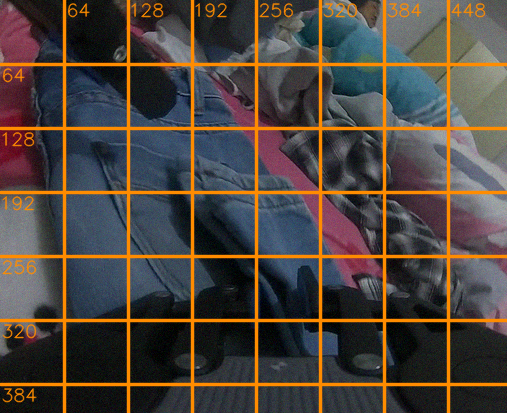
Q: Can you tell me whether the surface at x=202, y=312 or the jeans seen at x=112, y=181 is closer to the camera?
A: The surface at x=202, y=312.
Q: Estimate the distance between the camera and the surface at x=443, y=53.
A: 68.9 inches.
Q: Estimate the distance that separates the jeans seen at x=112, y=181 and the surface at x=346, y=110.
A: 20.0 inches.
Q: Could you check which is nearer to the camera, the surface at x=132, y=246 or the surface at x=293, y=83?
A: The surface at x=132, y=246.
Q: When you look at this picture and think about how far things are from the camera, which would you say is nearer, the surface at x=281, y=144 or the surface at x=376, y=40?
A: The surface at x=281, y=144.
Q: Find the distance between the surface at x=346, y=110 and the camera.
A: 21.2 inches.
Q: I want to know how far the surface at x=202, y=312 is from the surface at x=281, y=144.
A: 16.1 inches.
